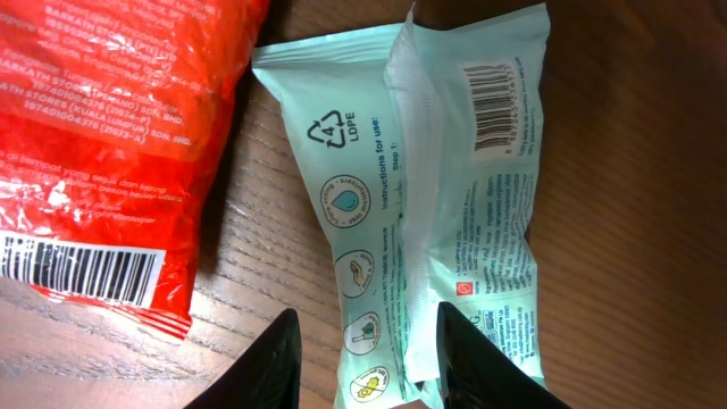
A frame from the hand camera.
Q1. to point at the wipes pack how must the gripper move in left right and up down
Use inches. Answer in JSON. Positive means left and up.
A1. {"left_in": -0.6, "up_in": 2.1}

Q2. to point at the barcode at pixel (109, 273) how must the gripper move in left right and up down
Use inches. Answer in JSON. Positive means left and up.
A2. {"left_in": 2.4, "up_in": 0.8}

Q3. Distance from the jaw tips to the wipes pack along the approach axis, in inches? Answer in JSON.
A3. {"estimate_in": 1.7}

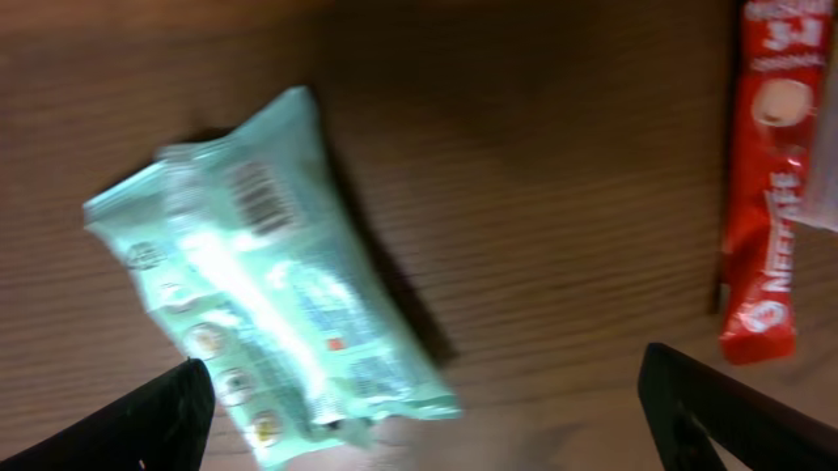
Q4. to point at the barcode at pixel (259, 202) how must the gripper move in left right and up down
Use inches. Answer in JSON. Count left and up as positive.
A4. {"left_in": 1.9, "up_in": 1.0}

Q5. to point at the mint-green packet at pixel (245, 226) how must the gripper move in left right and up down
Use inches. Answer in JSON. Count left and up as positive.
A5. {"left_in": 2.1, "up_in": 0.7}

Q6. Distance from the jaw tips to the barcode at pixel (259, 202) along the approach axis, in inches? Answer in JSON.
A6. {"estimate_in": 2.1}

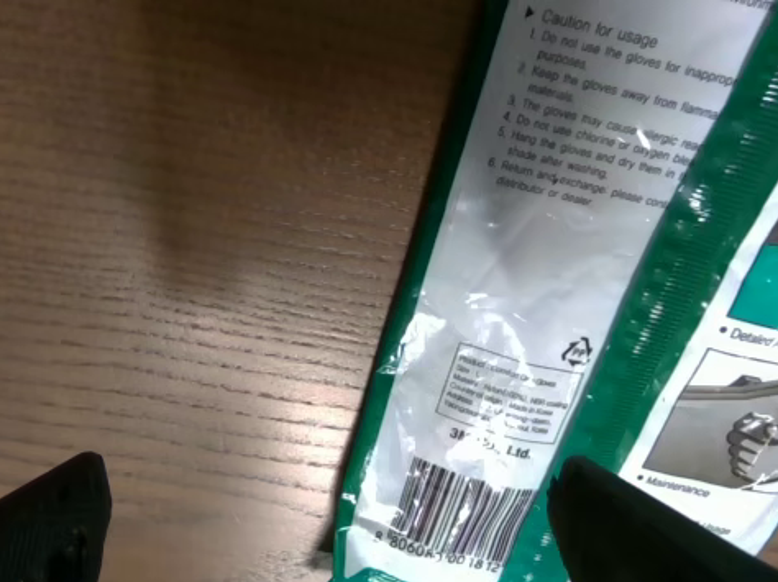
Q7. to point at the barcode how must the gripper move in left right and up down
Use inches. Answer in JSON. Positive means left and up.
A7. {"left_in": -1.6, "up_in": -2.2}

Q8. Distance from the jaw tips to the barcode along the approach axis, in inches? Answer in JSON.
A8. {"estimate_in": 1.7}

